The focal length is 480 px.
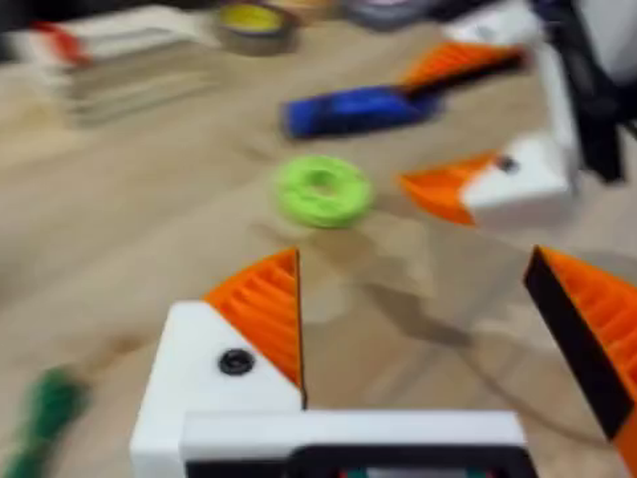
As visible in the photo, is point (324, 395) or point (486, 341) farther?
point (486, 341)

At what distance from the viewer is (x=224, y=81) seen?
60.0 cm

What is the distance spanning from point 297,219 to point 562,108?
26.7 centimetres

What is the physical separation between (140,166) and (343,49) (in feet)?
1.17

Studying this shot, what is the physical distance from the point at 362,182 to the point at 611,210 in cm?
28.6

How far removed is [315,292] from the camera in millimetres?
420

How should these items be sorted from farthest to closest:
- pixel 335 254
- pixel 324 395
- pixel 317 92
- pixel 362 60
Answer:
pixel 362 60, pixel 317 92, pixel 335 254, pixel 324 395

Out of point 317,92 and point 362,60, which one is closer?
point 317,92

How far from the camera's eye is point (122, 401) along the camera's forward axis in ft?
1.11

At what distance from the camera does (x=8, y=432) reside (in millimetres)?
317

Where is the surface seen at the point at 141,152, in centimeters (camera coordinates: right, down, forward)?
(-18.5, -9.1, 49.9)

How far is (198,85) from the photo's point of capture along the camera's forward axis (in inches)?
22.52

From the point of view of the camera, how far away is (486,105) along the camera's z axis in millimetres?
651

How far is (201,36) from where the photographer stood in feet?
1.83

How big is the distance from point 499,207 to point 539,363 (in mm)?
210

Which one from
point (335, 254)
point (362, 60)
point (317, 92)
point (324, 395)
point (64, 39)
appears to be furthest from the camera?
point (362, 60)

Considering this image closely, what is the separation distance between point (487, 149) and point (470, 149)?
2.2 cm

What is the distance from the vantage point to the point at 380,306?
0.42m

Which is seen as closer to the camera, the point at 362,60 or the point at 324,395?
the point at 324,395

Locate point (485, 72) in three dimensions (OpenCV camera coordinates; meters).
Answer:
(0.114, -0.114, 0.336)

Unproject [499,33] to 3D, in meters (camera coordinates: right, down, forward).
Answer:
(0.119, -0.135, 0.323)

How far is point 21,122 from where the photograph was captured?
1.648ft

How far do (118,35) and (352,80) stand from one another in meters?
0.29
